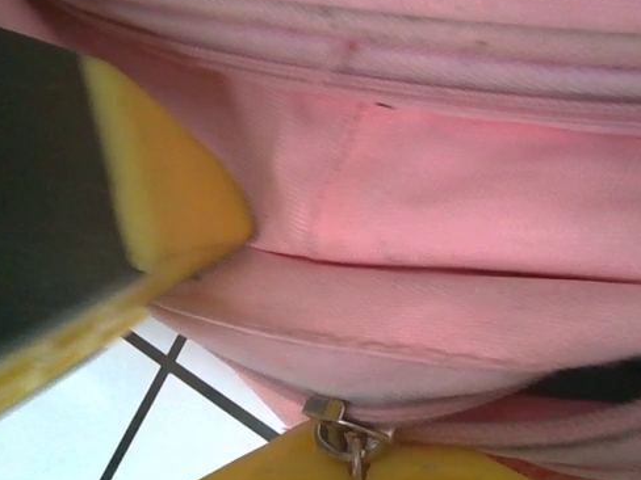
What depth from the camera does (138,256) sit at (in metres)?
0.07

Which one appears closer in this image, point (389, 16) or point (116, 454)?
point (389, 16)

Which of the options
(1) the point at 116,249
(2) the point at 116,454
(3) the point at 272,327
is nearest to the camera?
(1) the point at 116,249

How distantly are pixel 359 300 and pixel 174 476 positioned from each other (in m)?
0.11

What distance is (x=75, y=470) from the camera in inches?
6.85

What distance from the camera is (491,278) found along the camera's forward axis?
0.09m

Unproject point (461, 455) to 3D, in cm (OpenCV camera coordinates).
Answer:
(2.0, 3.1, 7.2)

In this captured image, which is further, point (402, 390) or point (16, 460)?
point (16, 460)

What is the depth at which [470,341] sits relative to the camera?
8.1 cm

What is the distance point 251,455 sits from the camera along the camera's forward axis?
0.245ft

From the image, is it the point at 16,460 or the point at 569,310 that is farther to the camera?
the point at 16,460

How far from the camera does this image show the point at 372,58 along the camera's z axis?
93mm

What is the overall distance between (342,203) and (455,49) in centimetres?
3.2

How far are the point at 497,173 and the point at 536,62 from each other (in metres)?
0.02

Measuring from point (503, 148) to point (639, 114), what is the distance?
0.070ft

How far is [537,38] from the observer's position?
80mm

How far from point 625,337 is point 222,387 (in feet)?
0.40

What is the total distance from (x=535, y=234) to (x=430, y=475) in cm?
4.1

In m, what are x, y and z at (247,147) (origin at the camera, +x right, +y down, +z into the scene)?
(-0.014, -0.017, 0.099)

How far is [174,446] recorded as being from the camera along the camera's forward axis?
0.17 metres

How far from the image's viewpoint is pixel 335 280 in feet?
0.30

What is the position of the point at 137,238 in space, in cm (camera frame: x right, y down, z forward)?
(-2.4, 0.0, 7.1)

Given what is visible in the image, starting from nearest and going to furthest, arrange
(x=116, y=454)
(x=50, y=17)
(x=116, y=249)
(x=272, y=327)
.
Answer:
(x=116, y=249) < (x=272, y=327) < (x=50, y=17) < (x=116, y=454)
